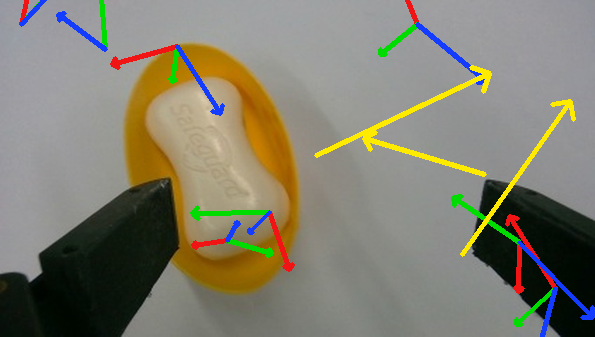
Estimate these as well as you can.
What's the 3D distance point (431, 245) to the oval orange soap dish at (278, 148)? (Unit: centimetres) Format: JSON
{"value_cm": 11.5}
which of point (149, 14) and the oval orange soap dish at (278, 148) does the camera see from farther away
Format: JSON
{"value": "point (149, 14)"}
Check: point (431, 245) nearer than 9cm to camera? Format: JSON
{"value": false}
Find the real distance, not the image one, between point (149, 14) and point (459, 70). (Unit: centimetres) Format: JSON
{"value_cm": 24.0}
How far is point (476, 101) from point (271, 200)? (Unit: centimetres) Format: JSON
{"value_cm": 17.5}
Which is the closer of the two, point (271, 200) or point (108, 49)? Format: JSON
{"value": "point (271, 200)"}
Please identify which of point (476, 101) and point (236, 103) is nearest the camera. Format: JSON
{"value": "point (236, 103)"}
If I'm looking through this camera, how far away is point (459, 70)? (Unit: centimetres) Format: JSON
{"value_cm": 22.8}
